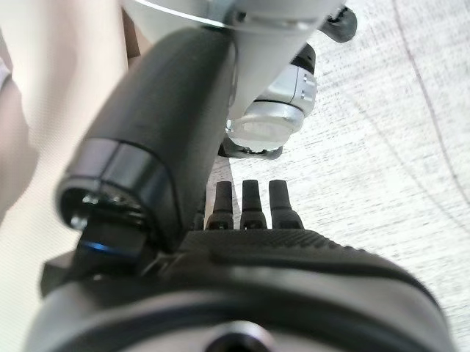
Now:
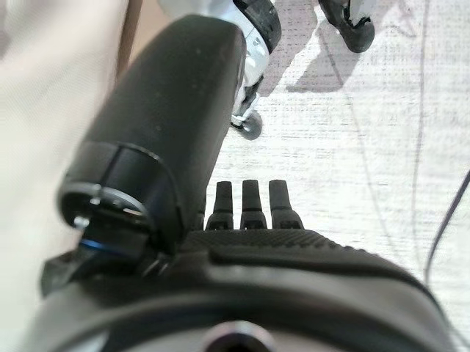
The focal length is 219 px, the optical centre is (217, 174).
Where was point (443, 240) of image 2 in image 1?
out of view
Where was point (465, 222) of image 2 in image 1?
out of view
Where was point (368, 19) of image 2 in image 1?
[345, 9]
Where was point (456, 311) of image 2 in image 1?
out of view
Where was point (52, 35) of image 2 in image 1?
[69, 133]
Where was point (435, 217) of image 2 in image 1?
out of view
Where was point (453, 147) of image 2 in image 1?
out of view
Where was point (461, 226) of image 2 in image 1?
out of view
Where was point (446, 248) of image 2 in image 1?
out of view
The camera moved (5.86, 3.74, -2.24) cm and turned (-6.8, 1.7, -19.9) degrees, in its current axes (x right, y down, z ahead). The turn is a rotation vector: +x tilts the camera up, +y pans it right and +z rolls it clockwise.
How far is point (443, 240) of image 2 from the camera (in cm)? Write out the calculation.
Match in image 1: out of view, so can't triangulate
Estimated depth ≈ 52.6 cm
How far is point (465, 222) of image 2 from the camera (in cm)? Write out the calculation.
Match in image 1: out of view, so can't triangulate
Estimated depth ≈ 51.7 cm
